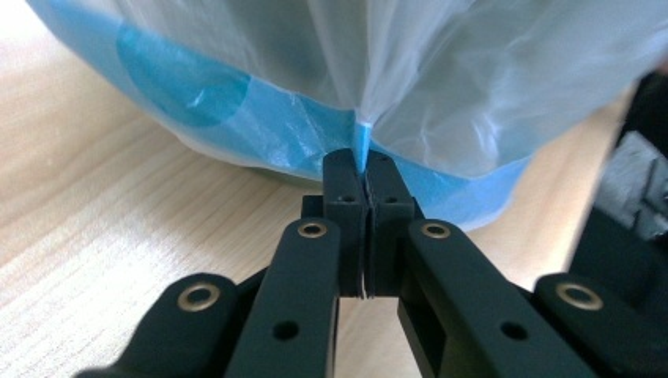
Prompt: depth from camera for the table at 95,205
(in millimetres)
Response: 147 millimetres

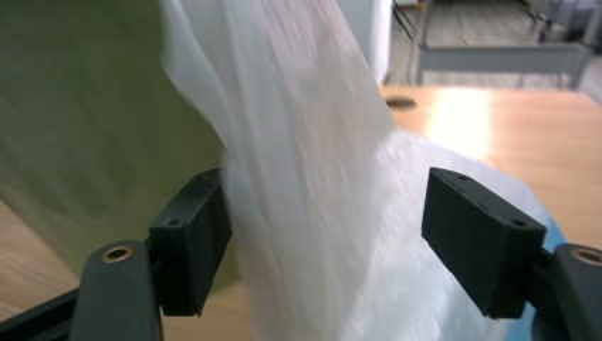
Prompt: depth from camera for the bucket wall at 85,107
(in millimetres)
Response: 136 millimetres

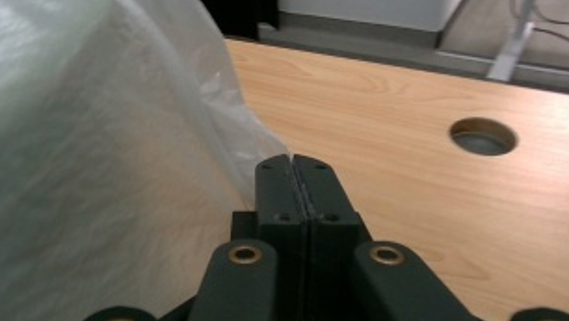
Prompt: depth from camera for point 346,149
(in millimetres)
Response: 335 millimetres

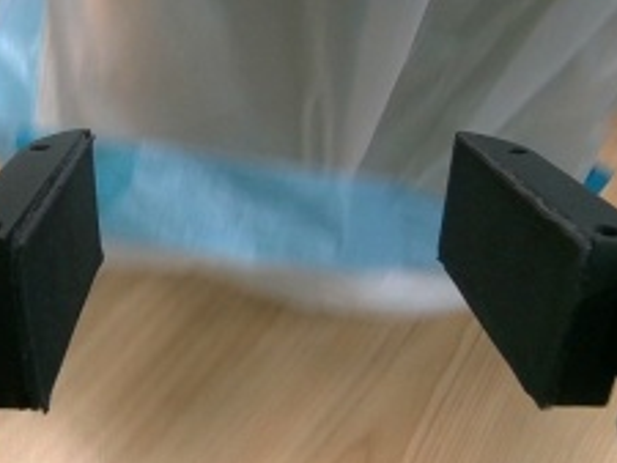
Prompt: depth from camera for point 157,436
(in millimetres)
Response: 207 millimetres

